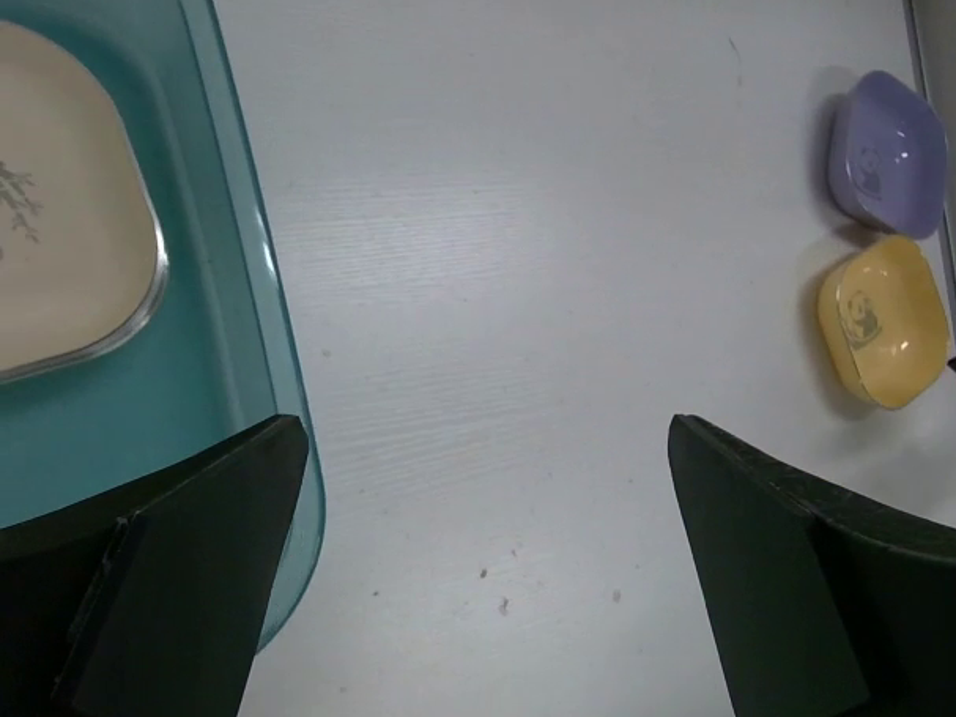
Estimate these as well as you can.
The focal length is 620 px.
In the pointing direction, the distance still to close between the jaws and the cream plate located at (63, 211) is 14.3 cm.
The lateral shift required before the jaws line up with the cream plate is 19.3 cm left.
